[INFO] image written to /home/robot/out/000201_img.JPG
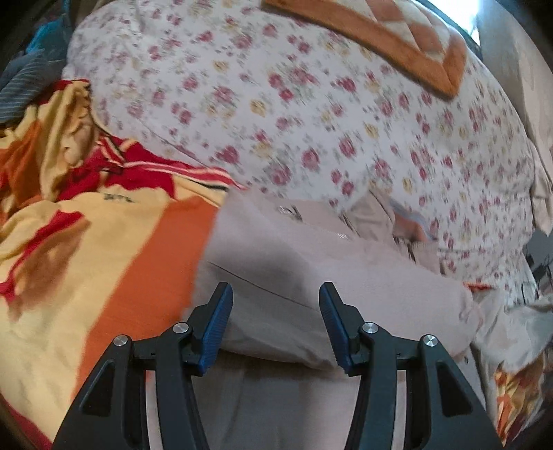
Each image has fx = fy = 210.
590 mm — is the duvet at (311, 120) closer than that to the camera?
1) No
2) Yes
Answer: 2
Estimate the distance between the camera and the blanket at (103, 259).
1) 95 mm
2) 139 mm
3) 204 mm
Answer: 2
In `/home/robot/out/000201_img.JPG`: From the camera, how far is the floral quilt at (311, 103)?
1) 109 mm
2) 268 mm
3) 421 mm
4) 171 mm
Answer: 2
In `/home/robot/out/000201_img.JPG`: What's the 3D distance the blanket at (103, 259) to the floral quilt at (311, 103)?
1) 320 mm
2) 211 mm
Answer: 1
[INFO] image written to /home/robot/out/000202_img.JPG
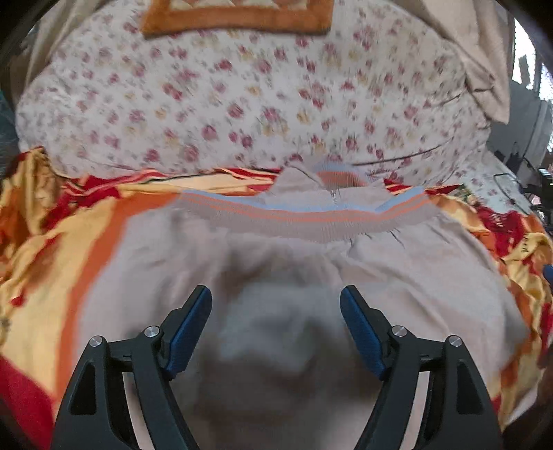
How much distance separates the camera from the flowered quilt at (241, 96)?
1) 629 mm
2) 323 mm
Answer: 2
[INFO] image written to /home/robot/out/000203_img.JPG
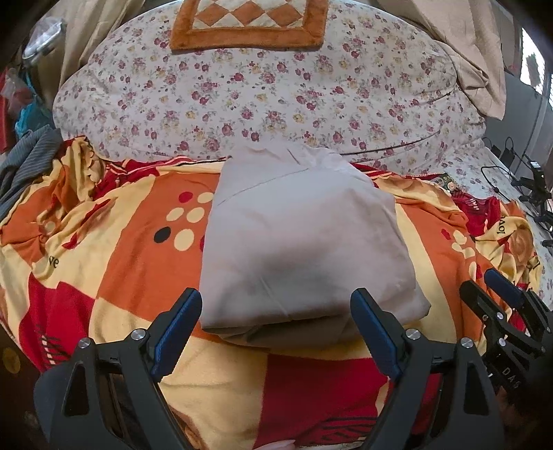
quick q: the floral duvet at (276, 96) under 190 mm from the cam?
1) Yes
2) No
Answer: 2
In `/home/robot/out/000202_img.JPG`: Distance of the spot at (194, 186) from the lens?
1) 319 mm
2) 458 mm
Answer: 1
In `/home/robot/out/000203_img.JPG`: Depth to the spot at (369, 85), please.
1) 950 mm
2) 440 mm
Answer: 2
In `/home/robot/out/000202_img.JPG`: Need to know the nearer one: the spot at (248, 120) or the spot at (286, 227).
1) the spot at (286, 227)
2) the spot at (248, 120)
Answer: 1
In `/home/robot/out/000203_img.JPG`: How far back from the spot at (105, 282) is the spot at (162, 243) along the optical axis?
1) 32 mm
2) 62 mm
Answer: 2
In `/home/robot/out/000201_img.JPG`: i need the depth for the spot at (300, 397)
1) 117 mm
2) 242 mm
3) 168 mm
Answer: 1
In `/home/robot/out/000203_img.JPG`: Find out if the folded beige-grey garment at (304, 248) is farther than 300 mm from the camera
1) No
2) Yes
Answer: 1
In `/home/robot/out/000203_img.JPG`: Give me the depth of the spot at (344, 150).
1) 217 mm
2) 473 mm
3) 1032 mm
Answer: 2
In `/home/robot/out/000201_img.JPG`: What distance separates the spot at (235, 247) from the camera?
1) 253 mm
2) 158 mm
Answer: 2
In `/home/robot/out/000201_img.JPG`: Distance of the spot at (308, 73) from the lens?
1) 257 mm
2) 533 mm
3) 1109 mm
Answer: 1
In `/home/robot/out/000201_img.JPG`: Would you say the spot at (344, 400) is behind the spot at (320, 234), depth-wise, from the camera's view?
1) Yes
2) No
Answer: 2
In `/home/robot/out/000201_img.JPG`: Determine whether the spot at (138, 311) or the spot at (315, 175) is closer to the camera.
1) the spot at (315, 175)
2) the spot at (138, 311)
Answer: 2
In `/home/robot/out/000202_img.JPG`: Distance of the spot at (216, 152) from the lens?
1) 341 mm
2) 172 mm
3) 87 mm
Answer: 1
